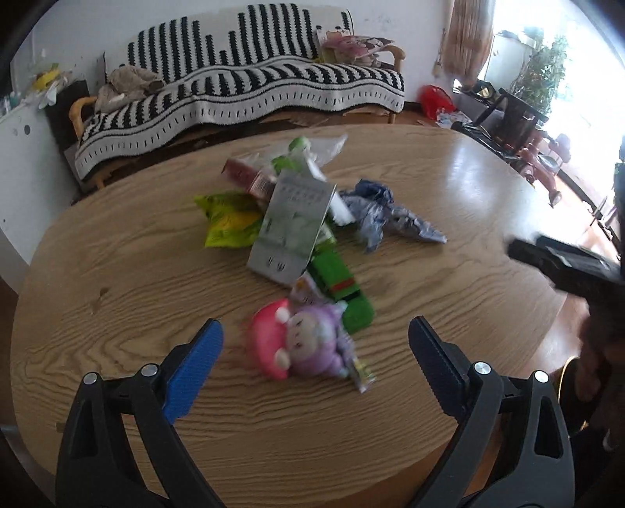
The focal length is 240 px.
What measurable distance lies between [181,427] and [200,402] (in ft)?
0.106

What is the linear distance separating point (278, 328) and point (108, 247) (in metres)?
0.290

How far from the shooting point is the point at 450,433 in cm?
13.9

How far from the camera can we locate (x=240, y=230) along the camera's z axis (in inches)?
9.37

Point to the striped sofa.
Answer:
(242, 85)

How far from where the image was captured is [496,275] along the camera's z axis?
24.5cm

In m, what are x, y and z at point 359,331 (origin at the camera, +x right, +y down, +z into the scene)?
(0.041, 0.069, 0.204)

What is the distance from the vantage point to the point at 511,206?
341 mm

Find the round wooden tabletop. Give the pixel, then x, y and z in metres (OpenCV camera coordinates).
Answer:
[117, 281], at (-0.239, 0.033, 0.221)

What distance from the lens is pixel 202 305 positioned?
0.213 meters

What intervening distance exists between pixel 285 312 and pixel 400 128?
533 millimetres

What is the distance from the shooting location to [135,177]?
0.356 meters

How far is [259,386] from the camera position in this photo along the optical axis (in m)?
0.171

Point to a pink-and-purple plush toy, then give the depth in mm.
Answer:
(297, 344), 160 mm

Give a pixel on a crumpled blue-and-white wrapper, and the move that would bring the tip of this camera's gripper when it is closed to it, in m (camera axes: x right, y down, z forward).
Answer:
(383, 214), offset (0.079, -0.079, 0.129)

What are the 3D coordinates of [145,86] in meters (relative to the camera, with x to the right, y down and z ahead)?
(-0.780, -0.785, 0.700)

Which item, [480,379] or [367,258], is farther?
[367,258]

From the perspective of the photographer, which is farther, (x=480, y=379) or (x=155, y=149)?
(x=155, y=149)

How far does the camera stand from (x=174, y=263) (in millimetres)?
242

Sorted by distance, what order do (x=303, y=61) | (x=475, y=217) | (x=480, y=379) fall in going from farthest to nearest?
(x=303, y=61) → (x=475, y=217) → (x=480, y=379)

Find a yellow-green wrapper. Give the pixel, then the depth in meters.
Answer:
(229, 220), 0.231 meters

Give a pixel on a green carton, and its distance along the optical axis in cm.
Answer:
(340, 285), 20.4 cm

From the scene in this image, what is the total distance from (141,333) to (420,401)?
0.884ft
